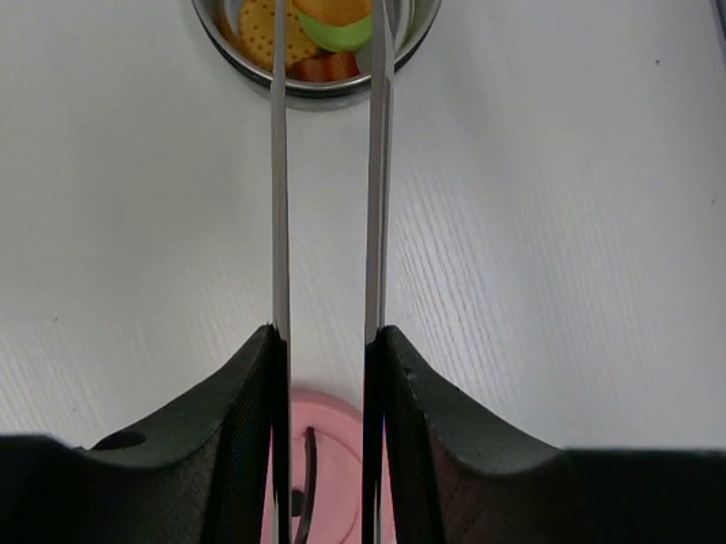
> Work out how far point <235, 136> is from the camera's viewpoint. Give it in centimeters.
29.4 cm
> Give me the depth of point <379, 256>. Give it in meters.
0.307 m
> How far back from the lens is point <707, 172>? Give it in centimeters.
32.2 cm
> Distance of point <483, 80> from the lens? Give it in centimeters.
30.4 cm
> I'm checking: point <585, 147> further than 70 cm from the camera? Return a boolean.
false
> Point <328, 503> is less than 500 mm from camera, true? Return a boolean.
true
